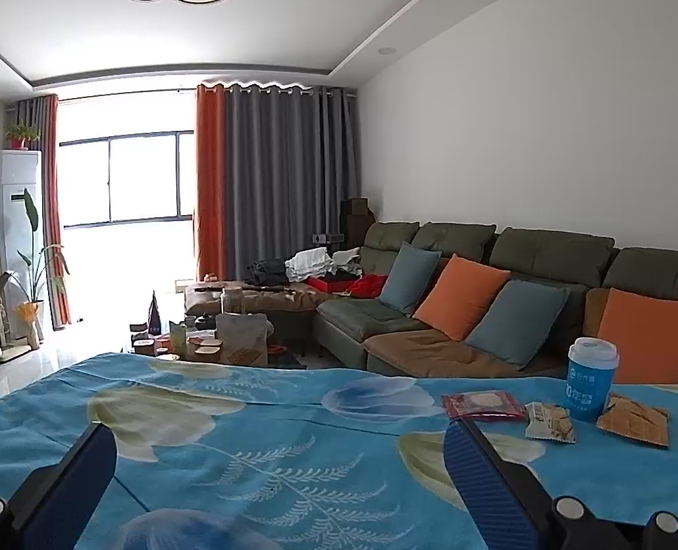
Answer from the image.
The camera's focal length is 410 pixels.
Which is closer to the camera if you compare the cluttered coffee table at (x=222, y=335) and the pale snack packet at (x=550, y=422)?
the pale snack packet
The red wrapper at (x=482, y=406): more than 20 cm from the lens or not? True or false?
true
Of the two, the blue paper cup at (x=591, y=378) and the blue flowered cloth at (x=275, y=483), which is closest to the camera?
the blue flowered cloth
